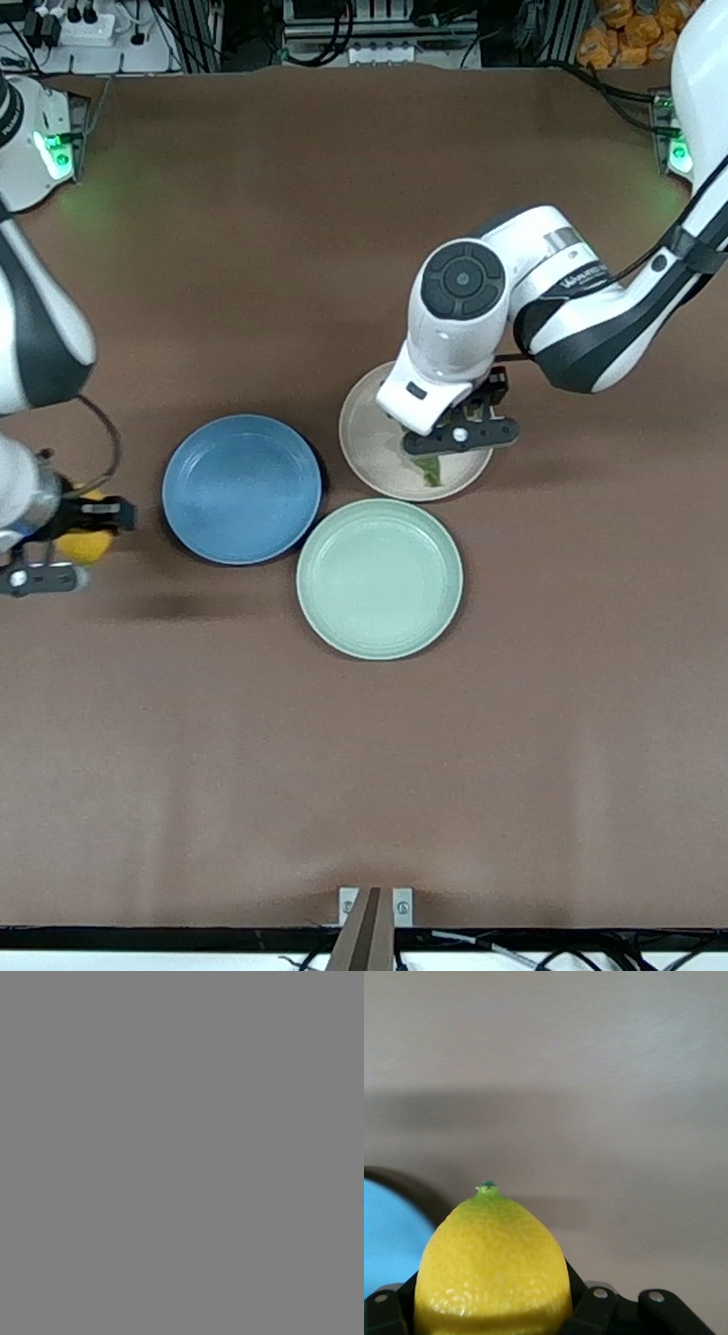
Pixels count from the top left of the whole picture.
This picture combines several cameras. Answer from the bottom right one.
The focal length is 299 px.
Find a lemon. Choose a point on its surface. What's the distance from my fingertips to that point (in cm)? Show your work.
Where the fingertips would meet: pixel (499, 1260), depth ~ 16.4 cm
Lemon: pixel (492, 1266), depth ~ 9.6 cm
Forward = object depth - fingertip depth = 9.6 - 16.4 = -6.8 cm
Right of the fingertips ~ 0.2 cm
Down from the fingertips ~ -2.3 cm
Straight-line distance = sqrt(forward**2 + right**2 + down**2) = sqrt((-6.8)**2 + 0.2**2 + (-2.3)**2) = 7.2 cm
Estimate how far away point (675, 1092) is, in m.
0.21
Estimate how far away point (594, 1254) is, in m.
0.25
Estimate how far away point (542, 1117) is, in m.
0.23
